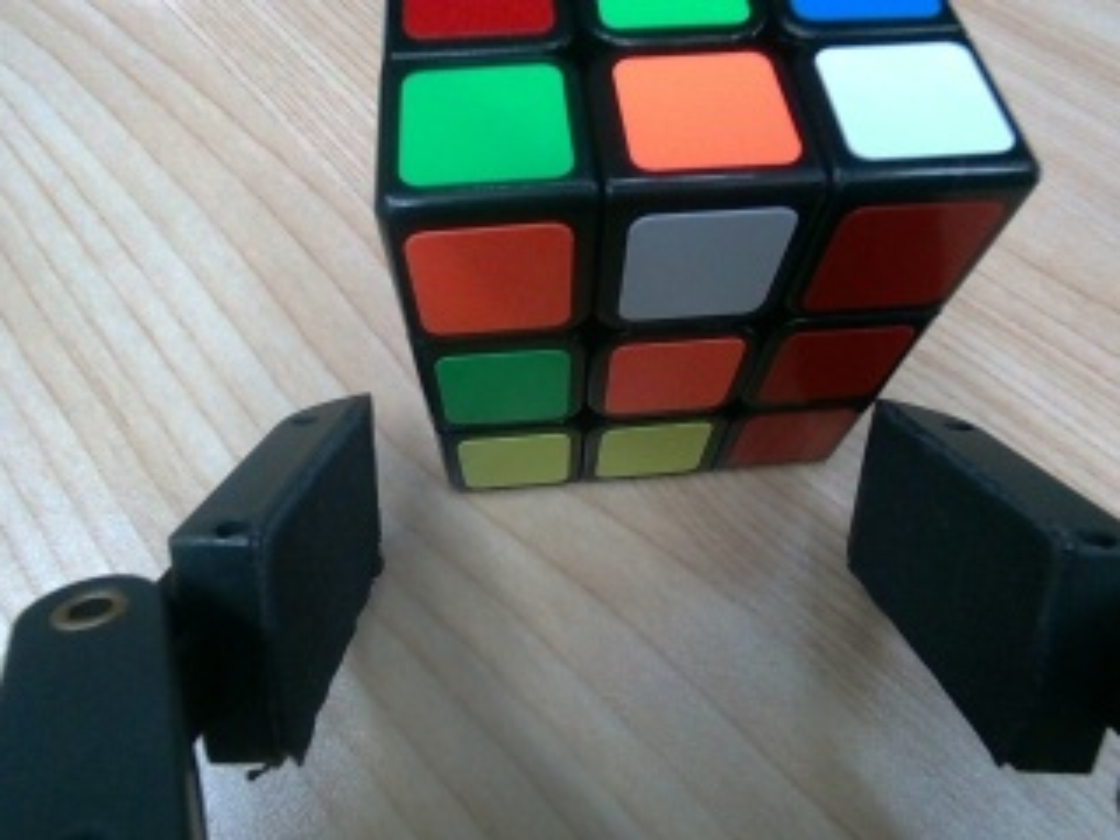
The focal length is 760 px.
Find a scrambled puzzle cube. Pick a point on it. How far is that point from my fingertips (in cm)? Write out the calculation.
Where the fingertips would meet: pixel (601, 477), depth ≈ 11.2 cm
Scrambled puzzle cube: pixel (705, 183), depth ≈ 5.6 cm
Ahead = object depth - fingertip depth = 5.6 - 11.2 = -5.6 cm
Right of the fingertips ≈ 0.3 cm
Down from the fingertips ≈ -2.6 cm
Distance = √(ahead² + right² + down²) = √((-5.6)² + 0.3² + (-2.6)²) = 6.2 cm
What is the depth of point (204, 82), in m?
0.15
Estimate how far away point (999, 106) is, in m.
0.06
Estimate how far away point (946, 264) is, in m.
0.07
